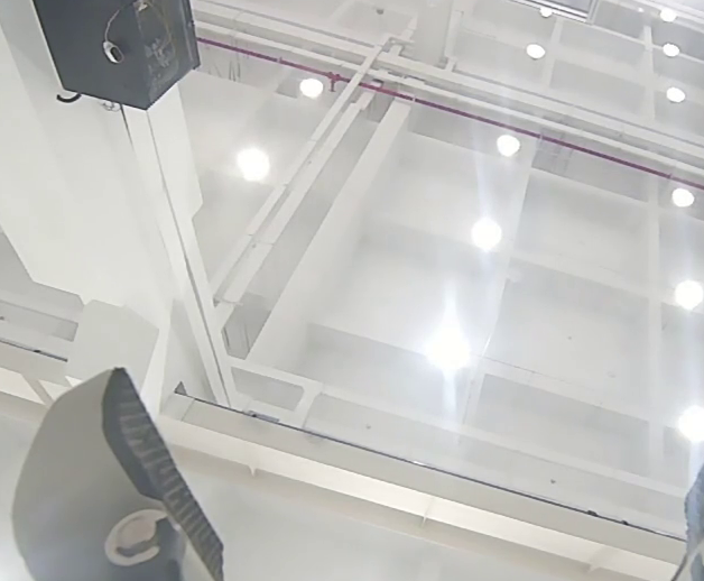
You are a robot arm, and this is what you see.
Query: Which object lies further away from the lens, pixel (655, 395) or pixel (279, 110)?
Result: pixel (279, 110)
Query: depth check: pixel (651, 421) vs pixel (682, 201), which is farther
Result: pixel (682, 201)
Query: I need to know: is pixel (428, 212) nearer the camera than pixel (428, 381) is? Yes or no?
Result: no
Query: Are the camera and pixel (621, 304) separated by more than 2m? Yes or no?
Result: yes
Query: how far is it pixel (655, 395) to pixel (428, 212)
[m]
Result: 2.19m
